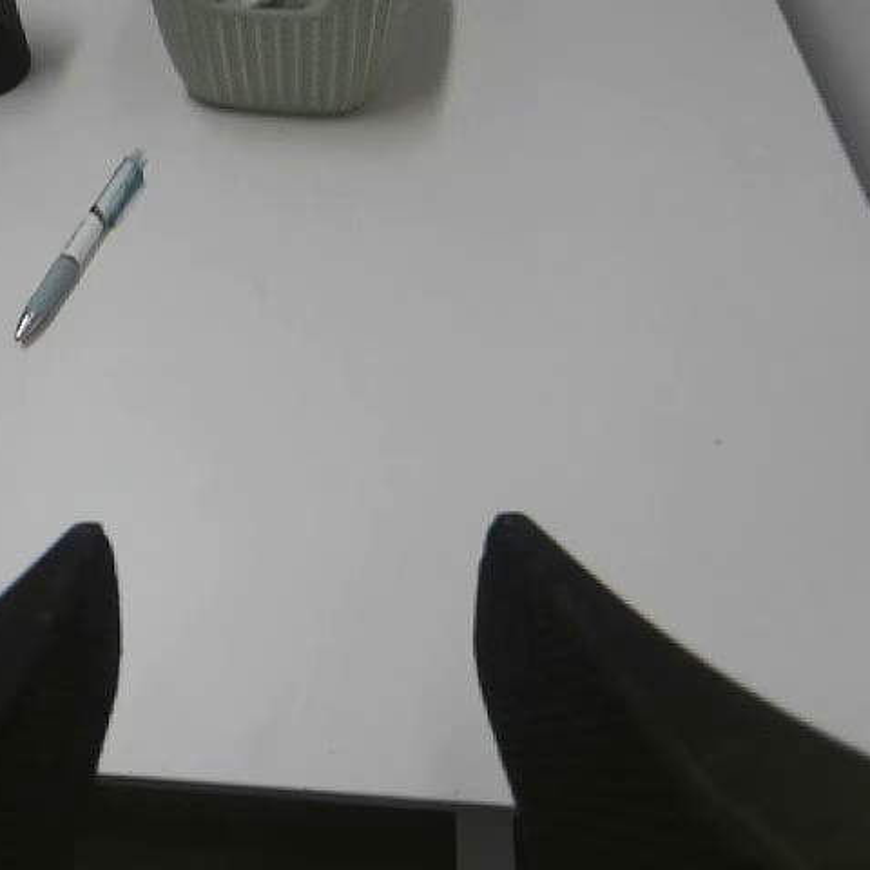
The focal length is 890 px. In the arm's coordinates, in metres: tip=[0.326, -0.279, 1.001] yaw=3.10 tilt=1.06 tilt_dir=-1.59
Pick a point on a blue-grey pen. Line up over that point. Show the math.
Blue-grey pen: at (127, 180)
Spot straight below the gripper: (320, 865)
Offset right in the picture ≈ -0.097 m
Offset up in the picture ≈ 0.336 m
Picture right, in the arm's axes = (cos(yaw), sin(yaw)) = (cos(3.10), sin(3.10)) = (-0.999, 0.042)
Picture up, in the arm's axes = (-sin(yaw), cos(yaw)) = (-0.042, -0.999)
Move = offset right × picture right + offset up × picture up = -0.097 × (-0.999, 0.042) + 0.336 × (-0.042, -0.999) = (0.083, -0.340) m
Goal = tip + move = (0.326, -0.279) + (0.083, -0.340) = (0.409, -0.619) m
Distance to move = √(0.083² + (-0.340)²) = 0.350 m
Lined up before moving (within 0.02 m)? 0.350 ≥ 0.02, so no
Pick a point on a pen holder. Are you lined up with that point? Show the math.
Pen holder: at (256, 55)
Spot straight below the gripper: (320, 865)
Offset right in the picture ≈ -0.025 m
Offset up in the picture ≈ 0.393 m
Picture right, in the arm's axes = (cos(yaw), sin(yaw)) = (cos(3.10), sin(3.10)) = (-0.999, 0.042)
Picture up, in the arm's axes = (-sin(yaw), cos(yaw)) = (-0.042, -0.999)
Move = offset right × picture right + offset up × picture up = -0.025 × (-0.999, 0.042) + 0.393 × (-0.042, -0.999) = (0.008, -0.394) m
Goal = tip + move = (0.326, -0.279) + (0.008, -0.394) = (0.334, -0.673) m
Distance to move = √(0.008² + (-0.394)²) = 0.394 m
Lined up (within 0.02 m)? 0.394 ≥ 0.02, so no
